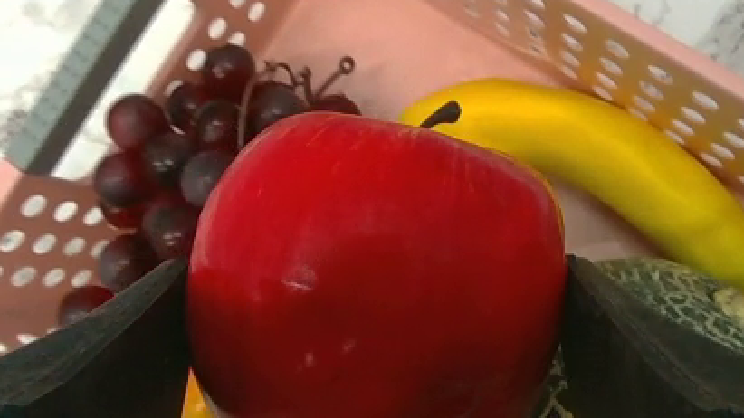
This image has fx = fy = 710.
1. Which of the banana at pixel 621,169 or the red apple at pixel 368,299 would a right-to-left scan of the image pass over second?
The red apple
2. If the gripper always grabs whichever remaining object is closest to the camera, would it grab the red apple at pixel 368,299 earlier than the banana at pixel 621,169?
Yes
3. To keep the red apple at pixel 368,299 from colliding with the banana at pixel 621,169, which sideways direction in the image should it not be moved, right or left?
Right
4. Pulled directly away from the camera, would the banana at pixel 621,169 lead the way ahead of the red apple at pixel 368,299?
Yes
